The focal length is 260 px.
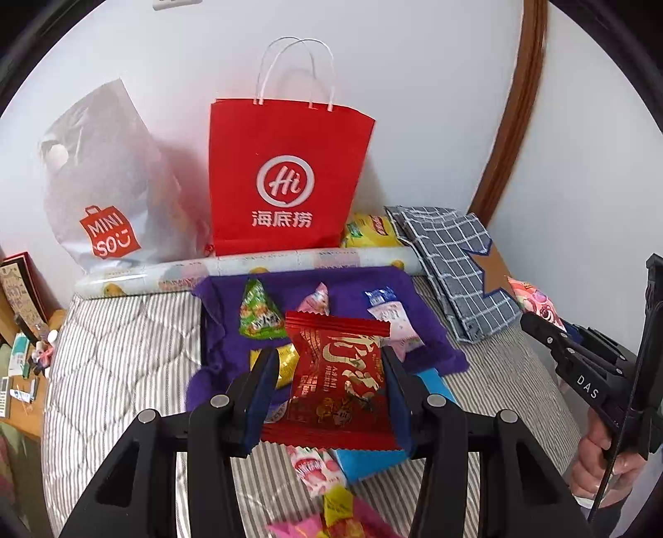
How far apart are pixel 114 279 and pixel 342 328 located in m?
0.377

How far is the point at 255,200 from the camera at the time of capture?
35.5 cm

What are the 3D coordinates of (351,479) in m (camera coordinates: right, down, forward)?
(0.021, 0.167, 0.175)

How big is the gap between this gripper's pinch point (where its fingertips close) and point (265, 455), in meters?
0.183

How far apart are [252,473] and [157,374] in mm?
168

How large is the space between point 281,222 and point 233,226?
3.09 inches

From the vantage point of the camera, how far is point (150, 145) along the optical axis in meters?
0.249

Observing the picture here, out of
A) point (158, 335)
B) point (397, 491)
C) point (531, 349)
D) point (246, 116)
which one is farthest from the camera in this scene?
point (531, 349)

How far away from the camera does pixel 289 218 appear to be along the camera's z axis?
0.393m

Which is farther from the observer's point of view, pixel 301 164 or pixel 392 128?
pixel 392 128

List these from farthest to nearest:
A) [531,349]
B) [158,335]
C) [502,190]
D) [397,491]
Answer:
[502,190]
[531,349]
[158,335]
[397,491]

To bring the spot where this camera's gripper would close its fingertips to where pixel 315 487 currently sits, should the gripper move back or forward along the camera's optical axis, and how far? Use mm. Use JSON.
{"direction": "forward", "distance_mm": 64}

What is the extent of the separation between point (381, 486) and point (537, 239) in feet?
2.132

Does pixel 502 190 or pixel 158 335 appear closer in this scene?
pixel 158 335

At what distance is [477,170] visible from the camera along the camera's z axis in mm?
565

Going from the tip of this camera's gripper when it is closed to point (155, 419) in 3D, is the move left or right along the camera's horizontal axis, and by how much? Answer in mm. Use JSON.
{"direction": "left", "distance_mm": 57}

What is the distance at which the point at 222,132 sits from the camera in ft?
0.865

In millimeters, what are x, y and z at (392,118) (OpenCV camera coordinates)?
(132, -344, 420)

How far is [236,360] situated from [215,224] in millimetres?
213

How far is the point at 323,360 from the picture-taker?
10.9 cm

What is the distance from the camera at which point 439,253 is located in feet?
1.576

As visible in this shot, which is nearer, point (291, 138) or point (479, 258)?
point (291, 138)

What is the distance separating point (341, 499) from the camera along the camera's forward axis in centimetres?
15.7

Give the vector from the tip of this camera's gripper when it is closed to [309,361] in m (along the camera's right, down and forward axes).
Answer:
(-0.008, -0.002, -0.022)

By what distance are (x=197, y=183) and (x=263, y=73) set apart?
233mm

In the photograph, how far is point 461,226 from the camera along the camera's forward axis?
1.771 ft

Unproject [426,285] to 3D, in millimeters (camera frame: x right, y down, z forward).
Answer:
(201, -4, 490)
